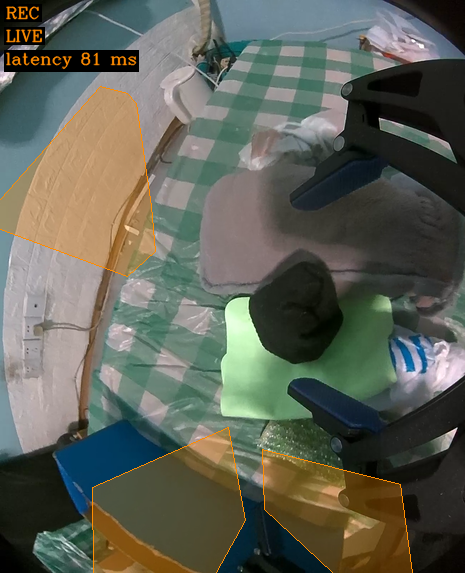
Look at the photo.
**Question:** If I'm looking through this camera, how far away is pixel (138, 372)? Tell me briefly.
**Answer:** It's about 8 inches away.

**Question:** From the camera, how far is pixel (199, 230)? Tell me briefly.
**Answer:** Its depth is about 8 inches.

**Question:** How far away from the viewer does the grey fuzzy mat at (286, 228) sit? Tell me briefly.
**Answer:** I'd say 6 inches.

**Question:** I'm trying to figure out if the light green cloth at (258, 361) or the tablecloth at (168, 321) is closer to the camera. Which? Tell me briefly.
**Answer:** The light green cloth is nearer.

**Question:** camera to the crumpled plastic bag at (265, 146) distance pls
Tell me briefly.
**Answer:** About 6 inches from the camera.

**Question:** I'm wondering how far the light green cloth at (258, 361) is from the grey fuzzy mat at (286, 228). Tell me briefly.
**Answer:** About 4 inches apart.

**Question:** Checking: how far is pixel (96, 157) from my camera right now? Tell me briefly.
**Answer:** Pixel (96, 157) sits about 19 inches away.

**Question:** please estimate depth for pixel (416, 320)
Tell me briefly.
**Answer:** Its depth is about 5 inches.

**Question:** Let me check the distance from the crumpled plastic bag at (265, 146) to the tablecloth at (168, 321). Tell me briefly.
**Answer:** ~7 inches

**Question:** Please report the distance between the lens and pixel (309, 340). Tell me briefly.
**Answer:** 5 inches, roughly.

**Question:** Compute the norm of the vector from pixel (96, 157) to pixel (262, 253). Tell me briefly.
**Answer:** It's about 26 inches.

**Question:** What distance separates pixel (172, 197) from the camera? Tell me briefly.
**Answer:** Close to 8 inches.

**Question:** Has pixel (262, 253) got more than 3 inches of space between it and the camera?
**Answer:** Yes

